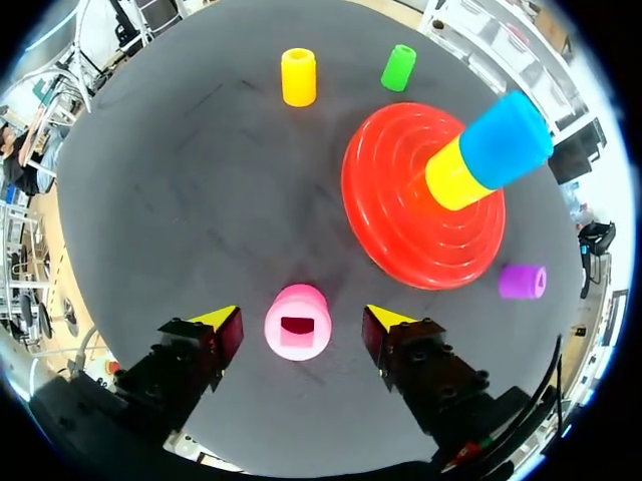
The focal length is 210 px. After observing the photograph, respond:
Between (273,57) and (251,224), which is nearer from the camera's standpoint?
(251,224)

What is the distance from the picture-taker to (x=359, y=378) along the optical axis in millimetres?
143

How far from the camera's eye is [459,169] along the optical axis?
0.332 ft

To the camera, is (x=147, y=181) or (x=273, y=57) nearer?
(x=147, y=181)

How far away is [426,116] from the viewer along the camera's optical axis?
15.0 centimetres

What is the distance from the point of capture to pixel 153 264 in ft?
0.505

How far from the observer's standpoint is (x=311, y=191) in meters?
0.163

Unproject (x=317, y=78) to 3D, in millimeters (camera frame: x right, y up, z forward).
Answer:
(9, 166, 182)

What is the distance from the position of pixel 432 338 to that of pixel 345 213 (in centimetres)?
11.4

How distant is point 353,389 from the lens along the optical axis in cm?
14.1

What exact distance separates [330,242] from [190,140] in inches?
6.53

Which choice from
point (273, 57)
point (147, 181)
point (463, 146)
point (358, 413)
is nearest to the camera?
point (463, 146)

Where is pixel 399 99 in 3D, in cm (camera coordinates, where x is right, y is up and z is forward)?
(9.8, 14.5, 18.0)

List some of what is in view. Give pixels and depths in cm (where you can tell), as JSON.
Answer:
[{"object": "pink cylinder", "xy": [297, 322], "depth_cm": 9.9}, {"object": "purple cylinder", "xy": [523, 282]}, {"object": "yellow cylinder", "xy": [451, 175], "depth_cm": 10.9}]

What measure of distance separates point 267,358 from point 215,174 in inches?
6.23

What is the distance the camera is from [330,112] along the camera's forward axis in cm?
17.5

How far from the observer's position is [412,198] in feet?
0.450

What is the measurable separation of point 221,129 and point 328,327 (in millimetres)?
188
